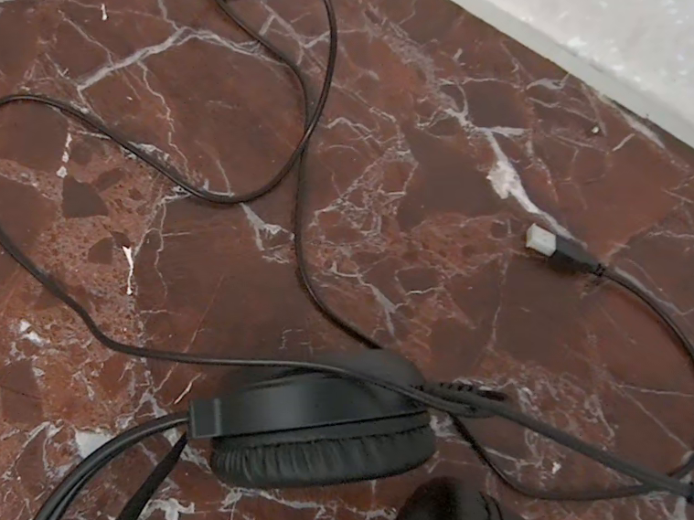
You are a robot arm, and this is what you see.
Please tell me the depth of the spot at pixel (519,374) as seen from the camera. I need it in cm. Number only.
38.3
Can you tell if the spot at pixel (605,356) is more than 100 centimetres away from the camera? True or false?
False.
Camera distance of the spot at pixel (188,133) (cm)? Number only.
37.5
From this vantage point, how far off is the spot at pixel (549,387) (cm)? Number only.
38.5
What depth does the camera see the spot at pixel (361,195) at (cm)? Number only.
39.4
